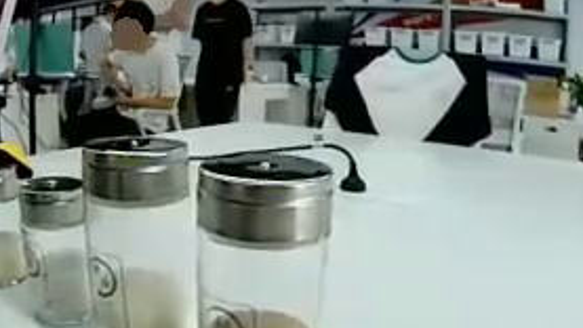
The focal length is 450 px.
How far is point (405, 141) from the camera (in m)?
1.080
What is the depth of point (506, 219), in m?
0.483
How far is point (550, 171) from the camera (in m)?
0.795
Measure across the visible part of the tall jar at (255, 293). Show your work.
Actual size ≈ 4.8 cm
Edge pixels: (198, 293), (320, 293)
Apparent size = 320 - 198 = 122 px
